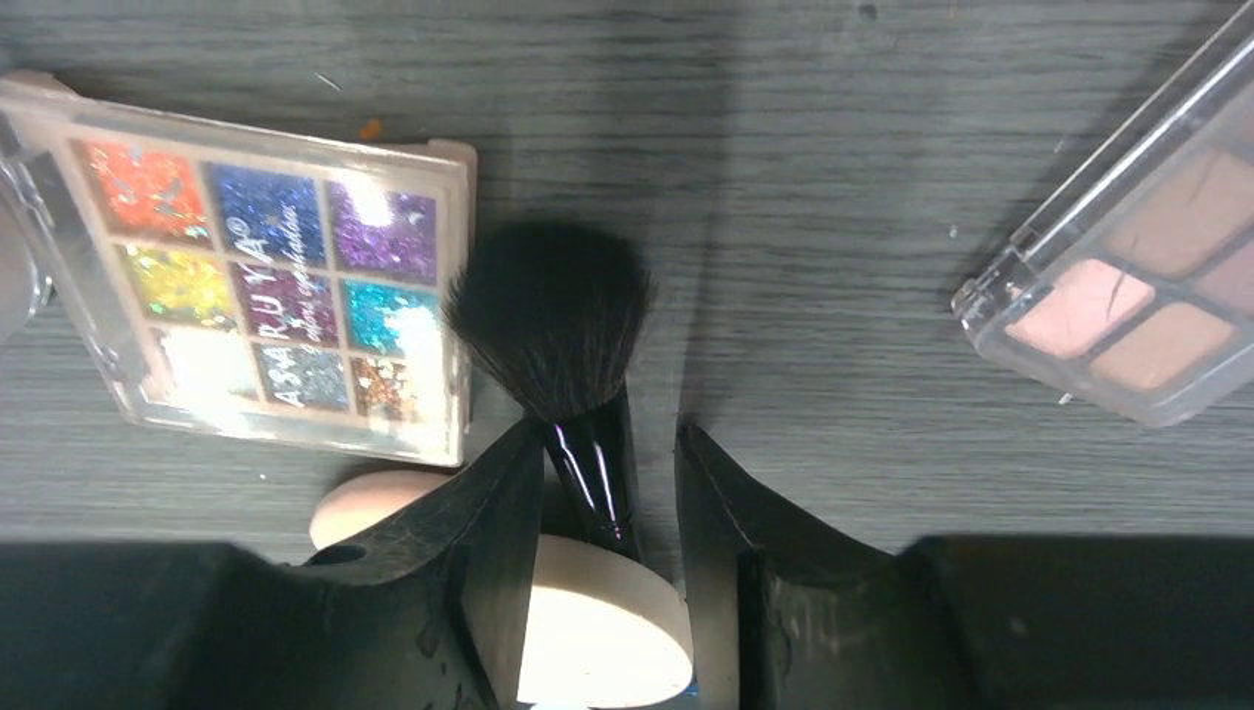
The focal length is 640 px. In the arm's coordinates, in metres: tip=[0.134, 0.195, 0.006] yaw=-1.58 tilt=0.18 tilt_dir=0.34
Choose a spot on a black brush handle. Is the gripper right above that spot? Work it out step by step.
Black brush handle: pixel (589, 447)
Where the gripper would land: (606, 440)
Error right in the image: about -0.002 m
Error up in the image: about 0.011 m
Image right, in the arm's axes = (cos(yaw), sin(yaw)) = (cos(-1.58), sin(-1.58)) = (-0.009, -1.000)
Image up, in the arm's axes = (-sin(yaw), cos(yaw)) = (1.000, -0.009)
Move = error right * image right + error up * image up = -0.002 * (-0.009, -1.000) + 0.011 * (1.000, -0.009) = (0.011, 0.002) m
Target = tip + move = (0.134, 0.195) + (0.011, 0.002) = (0.145, 0.197) m
Distance to move = sqrt(0.011^2 + 0.002^2) = 0.011 m
Lined up (within 0.02 m)? 0.011 < 0.02, so yes
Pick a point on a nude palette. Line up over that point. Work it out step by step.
Nude palette: pixel (255, 250)
Where the gripper would land: (606, 440)
Error right in the image: about -0.059 m
Error up in the image: about 0.054 m
Image right, in the arm's axes = (cos(yaw), sin(yaw)) = (cos(-1.58), sin(-1.58)) = (-0.009, -1.000)
Image up, in the arm's axes = (-sin(yaw), cos(yaw)) = (1.000, -0.009)
Move = error right * image right + error up * image up = -0.059 * (-0.009, -1.000) + 0.054 * (1.000, -0.009) = (0.055, 0.059) m
Target = tip + move = (0.134, 0.195) + (0.055, 0.059) = (0.189, 0.254) m
Distance to move = sqrt(0.055^2 + 0.059^2) = 0.081 m
Already lined up (within 0.02 m)? 0.081 >= 0.02, so no
